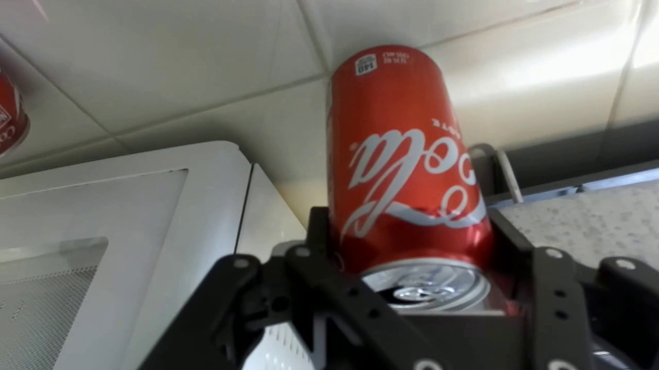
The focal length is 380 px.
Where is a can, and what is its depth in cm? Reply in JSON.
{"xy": [410, 230], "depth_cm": 12.6}
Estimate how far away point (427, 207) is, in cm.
12.9
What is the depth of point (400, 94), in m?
0.161
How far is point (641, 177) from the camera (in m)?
0.202
